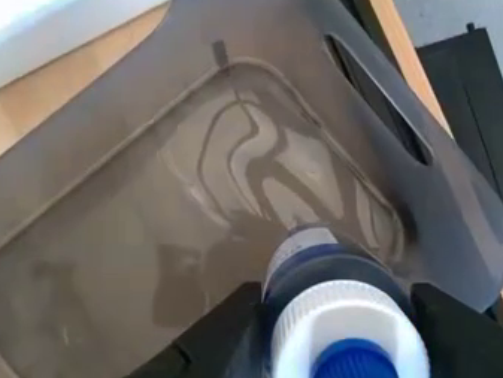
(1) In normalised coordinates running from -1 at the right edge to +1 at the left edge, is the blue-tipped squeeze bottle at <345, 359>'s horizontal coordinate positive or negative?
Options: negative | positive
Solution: negative
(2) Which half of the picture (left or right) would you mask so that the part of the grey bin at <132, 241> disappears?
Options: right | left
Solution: left
